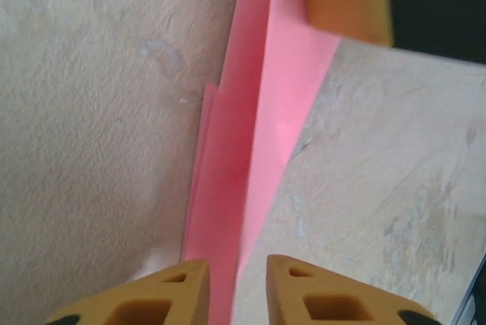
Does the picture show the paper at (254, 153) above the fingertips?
Yes.
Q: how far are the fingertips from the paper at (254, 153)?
The gap between the jaw tips and the paper at (254, 153) is about 4.3 centimetres.
